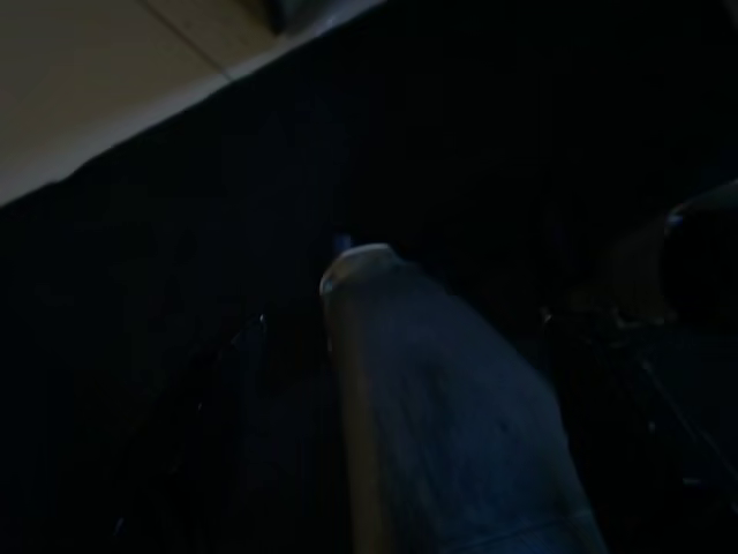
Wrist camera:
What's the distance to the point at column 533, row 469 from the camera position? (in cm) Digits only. 10.1
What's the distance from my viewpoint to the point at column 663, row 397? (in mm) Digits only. 71
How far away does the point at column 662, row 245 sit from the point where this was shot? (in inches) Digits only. 10.9
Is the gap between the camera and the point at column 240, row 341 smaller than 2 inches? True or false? False.
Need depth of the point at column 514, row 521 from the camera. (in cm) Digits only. 9.2
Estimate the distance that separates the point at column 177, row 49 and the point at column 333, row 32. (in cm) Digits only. 21.3
